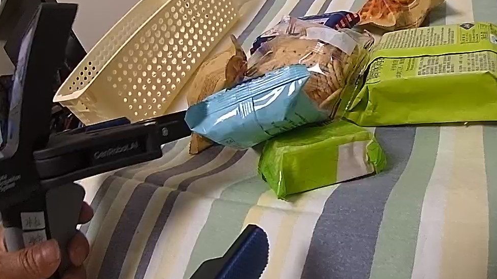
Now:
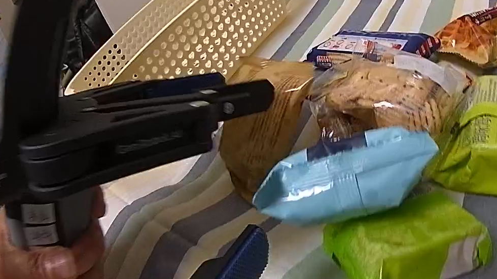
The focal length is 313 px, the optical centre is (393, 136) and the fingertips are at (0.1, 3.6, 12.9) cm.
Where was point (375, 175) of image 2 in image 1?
[265, 97]
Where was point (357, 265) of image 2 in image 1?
[270, 168]
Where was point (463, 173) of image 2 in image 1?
[367, 108]
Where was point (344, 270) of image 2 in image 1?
[266, 180]
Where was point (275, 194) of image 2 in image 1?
[202, 117]
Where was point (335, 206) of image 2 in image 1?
[238, 122]
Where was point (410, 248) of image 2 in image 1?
[304, 146]
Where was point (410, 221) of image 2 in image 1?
[313, 136]
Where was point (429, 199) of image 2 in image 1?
[334, 125]
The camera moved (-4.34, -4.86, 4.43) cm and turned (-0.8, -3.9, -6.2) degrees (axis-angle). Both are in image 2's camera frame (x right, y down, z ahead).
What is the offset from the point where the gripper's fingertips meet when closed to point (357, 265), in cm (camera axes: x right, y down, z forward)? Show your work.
In image 1: (270, 168)
Lens distortion: small
Without the rotation = (270, 168) rotated by (0.8, 3.9, 6.2) degrees = (292, 151)
Disparity in y = 151 - 265 = -114 px
Pixels from centre = 151 - 136 = 15 px
Depth = (focal length × move down - pixels from centre × move ahead) / disparity = (313 × (-4.86) - 15 × 4.43) / (-114) = (-1521.18 - 66.45) / (-114) = -1587.63 / (-114) = 13.9 cm
Right of the camera ≈ -1.7 cm
Down from the camera ≈ 6.1 cm
From the fingertips = (right, down, depth) - fingertips = (-1.7, 6.1, 13.9) - (0.1, 3.6, 12.9) = (-1.8, 2.5, 1.0) cm
Between the fingers? no
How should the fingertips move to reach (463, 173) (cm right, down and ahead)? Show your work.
In image 1: (367, 108)
Lens distortion: small
Without the rotation = (367, 108) rotated by (0.8, 3.9, 6.2) degrees = (392, 102)
Disparity in x = 392 - 463 = -71 px
Pixels from centre = 392 - 393 = -1 px
Depth = (focal length × move right - pixels from centre × move ahead) / disparity = (313 × (-4.34) - (-1) × 4.43) / (-71) = (-1358.42 - (-4.43)) / (-71) = -1353.99 / (-71) = 19.1 cm
Right of the camera = (x - centre x) × depth / focal length = (463 - 393) × 19.1 / 313 = 4.3 cm
Down from the camera = (y - centre y) × depth / focal length = (173 - 136) × 19.1 / 313 = 2.3 cm
From the fingertips = (right, down, depth) - fingertips = (4.3, 2.3, 19.1) - (0.1, 3.6, 12.9) = (4.2, -1.3, 6.2) cm
Between the fingers? no
